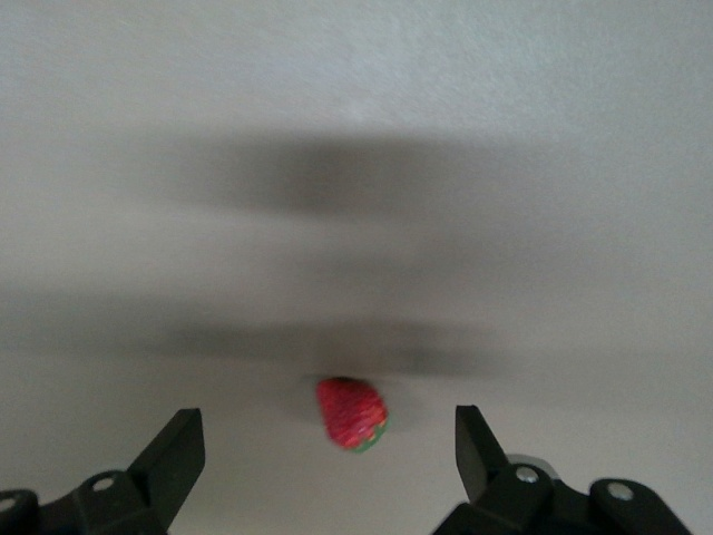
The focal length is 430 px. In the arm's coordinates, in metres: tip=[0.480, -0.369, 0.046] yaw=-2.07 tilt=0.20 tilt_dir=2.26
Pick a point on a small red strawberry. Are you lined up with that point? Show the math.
Small red strawberry: at (354, 415)
Going straight down, the gripper lands at: (345, 352)
Gap right in the image ≈ 0.005 m
Gap up in the image ≈ -0.026 m
Image right, in the arm's axes = (cos(yaw), sin(yaw)) = (cos(-2.07), sin(-2.07)) = (-0.479, -0.878)
Image up, in the arm's axes = (-sin(yaw), cos(yaw)) = (0.878, -0.479)
Move = gap right · image right + gap up · image up = 0.005 · (-0.479, -0.878) + (-0.026) · (0.878, -0.479) = (-0.025, 0.008) m
Goal = tip + move = (0.480, -0.369) + (-0.025, 0.008) = (0.455, -0.361) m
Distance to move = √((-0.025)² + 0.008²) = 0.026 m
Lined up (within 0.02 m)? 0.026 ≥ 0.02, so no
